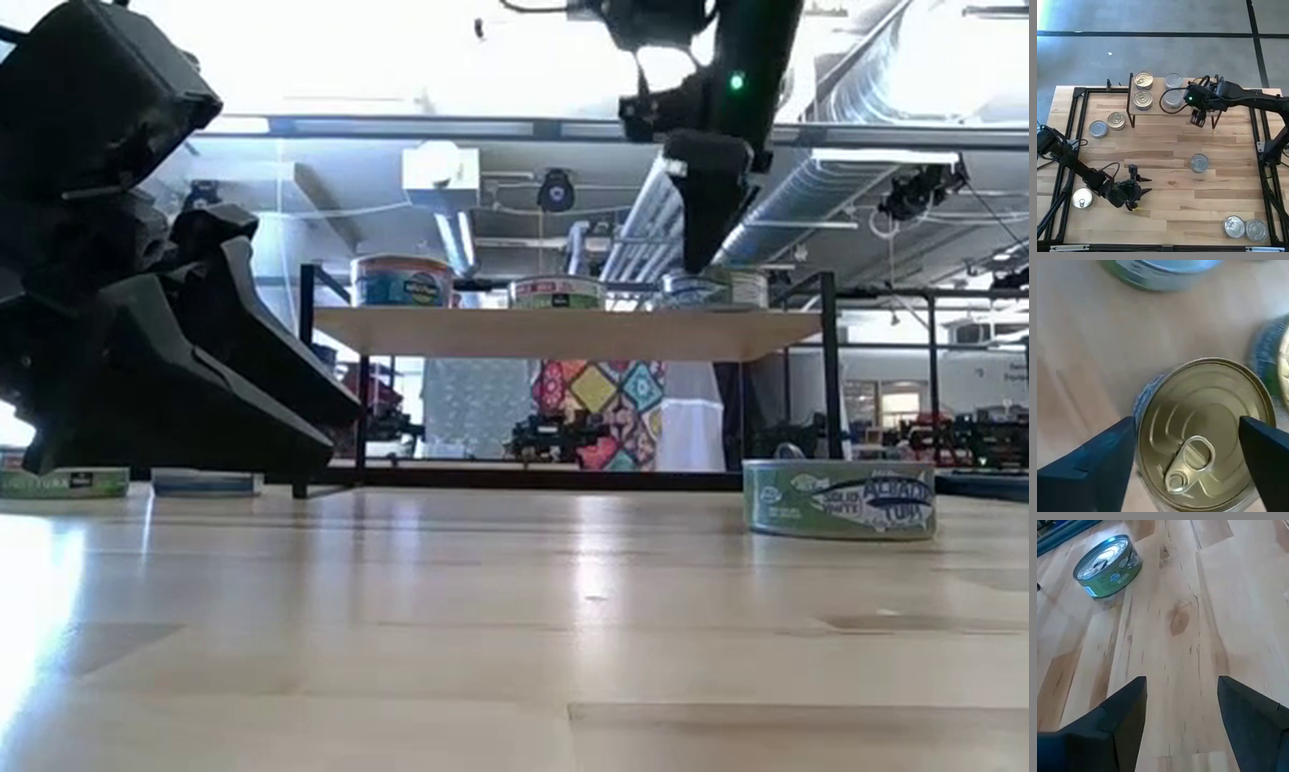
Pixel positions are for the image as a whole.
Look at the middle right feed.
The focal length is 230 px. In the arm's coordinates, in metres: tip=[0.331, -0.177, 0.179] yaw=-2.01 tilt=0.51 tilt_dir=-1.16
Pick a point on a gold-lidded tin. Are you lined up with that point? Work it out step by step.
Gold-lidded tin: at (1203, 436)
Going straight down, the gripper lands at: (1163, 415)
Gap right in the image ≈ 0.029 m
Gap up in the image ≈ -0.015 m
Image right, in the arm's axes = (cos(yaw), sin(yaw)) = (cos(-2.01), sin(-2.01)) = (-0.425, -0.905)
Image up, in the arm's axes = (-sin(yaw), cos(yaw)) = (0.905, -0.425)
Move = gap right × image right + gap up × image up = 0.029 × (-0.425, -0.905) + (-0.015) × (0.905, -0.425) = (-0.026, -0.020) m
New position = tip + move = (0.331, -0.177) + (-0.026, -0.020) = (0.305, -0.197) m
Length of the move = √((-0.026)² + (-0.020)²) = 0.033 m
Lined up (within 0.02 m)? 0.033 ≥ 0.02, so no
